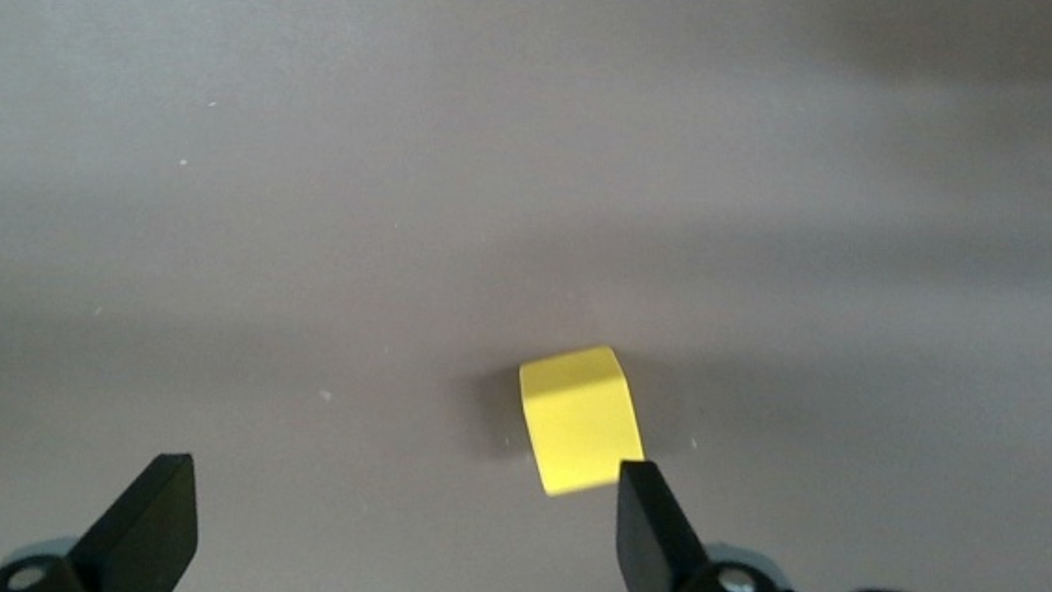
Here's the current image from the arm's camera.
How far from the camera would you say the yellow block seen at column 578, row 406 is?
The camera is 13.1 inches from the yellow block seen at column 578, row 406.
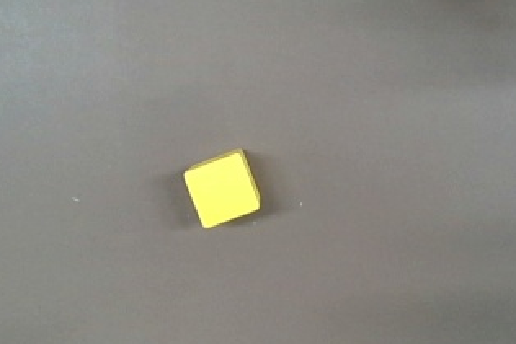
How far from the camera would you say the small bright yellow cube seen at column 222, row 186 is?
The camera is 19.8 inches from the small bright yellow cube seen at column 222, row 186.
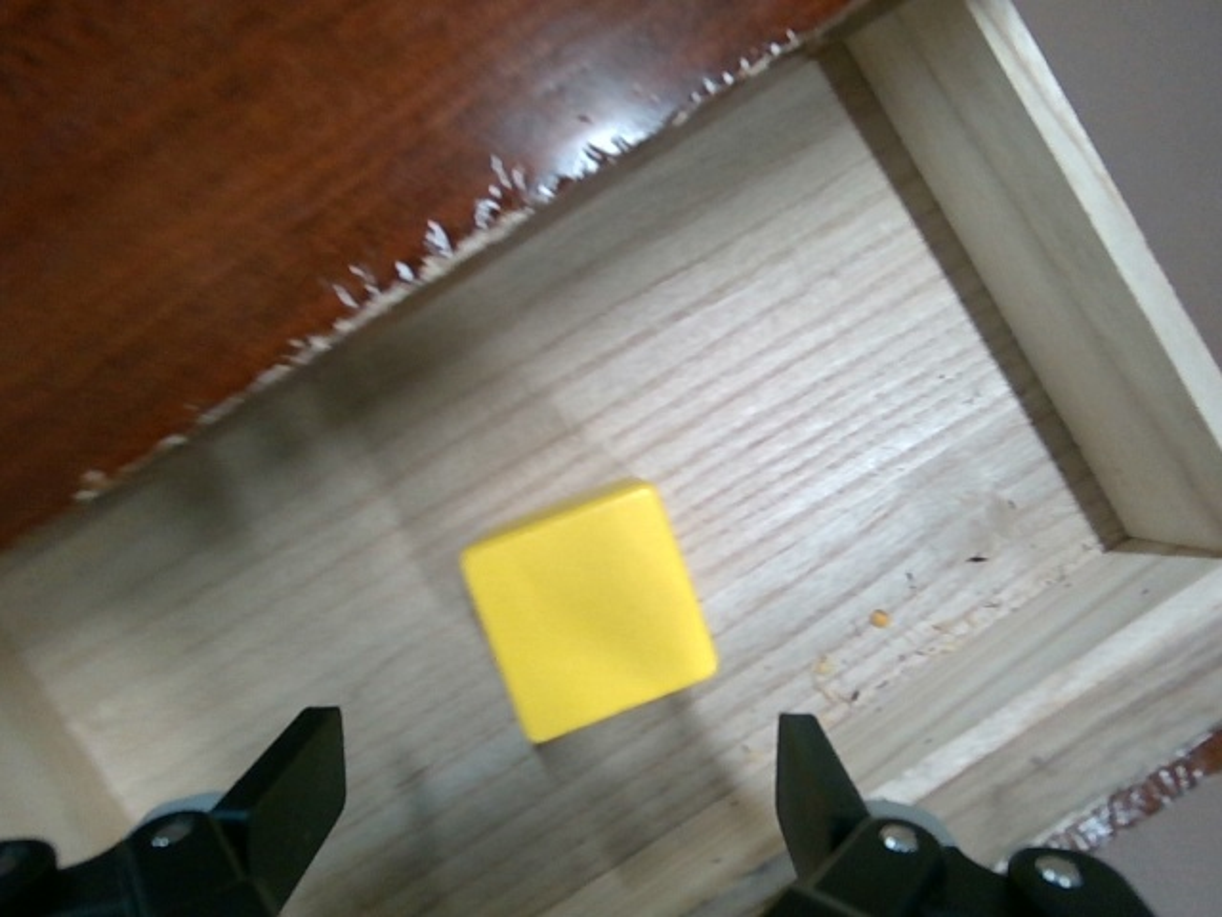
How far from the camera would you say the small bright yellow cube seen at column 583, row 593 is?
The camera is 6.8 inches from the small bright yellow cube seen at column 583, row 593.
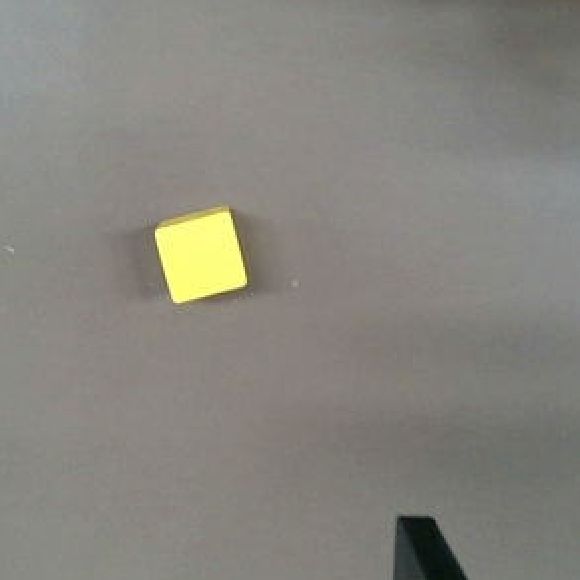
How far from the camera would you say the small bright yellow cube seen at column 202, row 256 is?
The camera is 19.0 inches from the small bright yellow cube seen at column 202, row 256.
